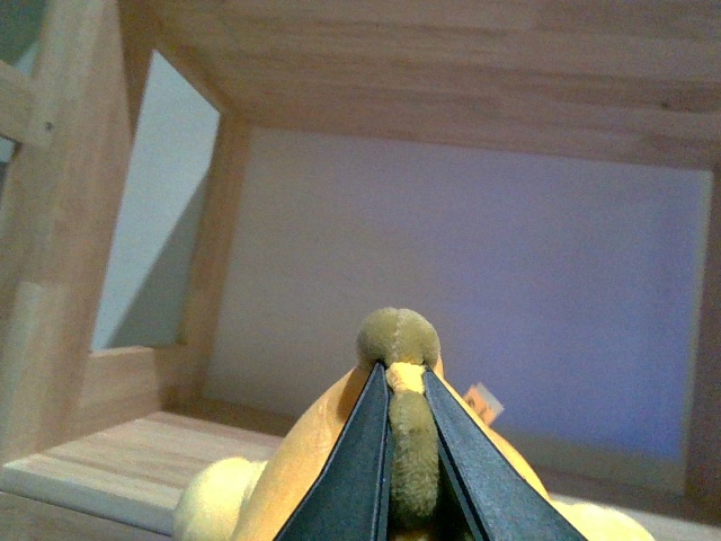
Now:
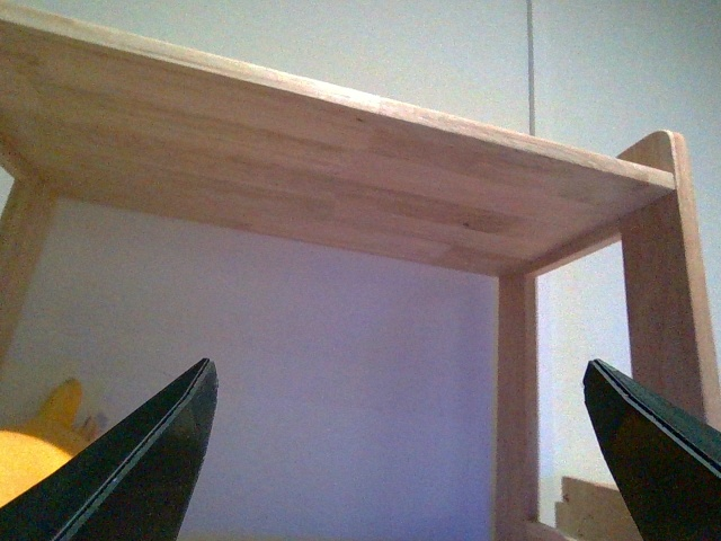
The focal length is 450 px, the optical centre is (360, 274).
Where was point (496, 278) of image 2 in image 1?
[708, 172]
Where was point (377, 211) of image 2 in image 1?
[551, 102]
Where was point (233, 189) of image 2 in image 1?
[397, 98]
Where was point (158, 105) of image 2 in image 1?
[321, 19]
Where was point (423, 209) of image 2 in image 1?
[606, 92]
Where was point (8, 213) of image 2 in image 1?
[218, 144]
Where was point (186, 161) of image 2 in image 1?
[351, 74]
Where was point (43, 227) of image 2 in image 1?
[243, 154]
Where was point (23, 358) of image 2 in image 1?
[239, 264]
